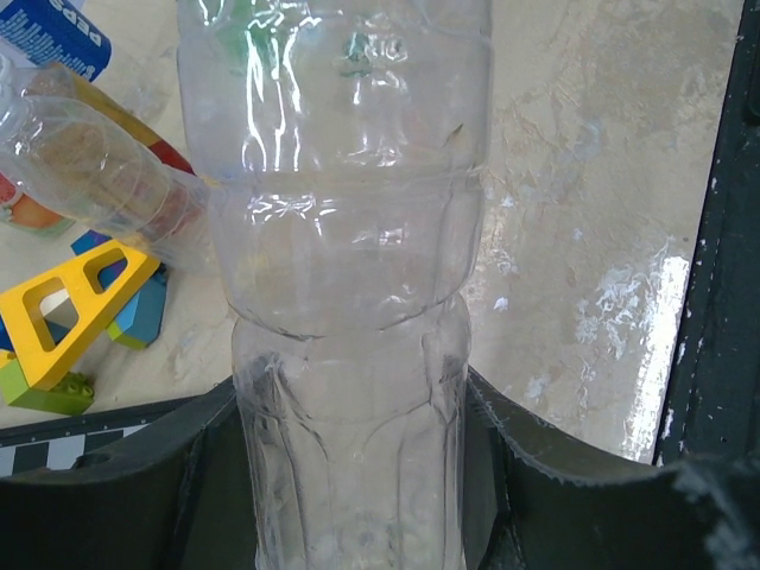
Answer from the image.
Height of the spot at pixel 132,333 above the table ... 2.7 cm
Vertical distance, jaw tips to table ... 17.3 cm
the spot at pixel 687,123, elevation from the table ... 0.0 cm
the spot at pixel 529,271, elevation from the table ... 0.0 cm
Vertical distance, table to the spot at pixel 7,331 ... 6.3 cm
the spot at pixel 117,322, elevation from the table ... 3.6 cm
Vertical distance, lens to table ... 31.4 cm
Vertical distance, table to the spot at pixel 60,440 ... 2.0 cm
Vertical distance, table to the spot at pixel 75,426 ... 2.0 cm
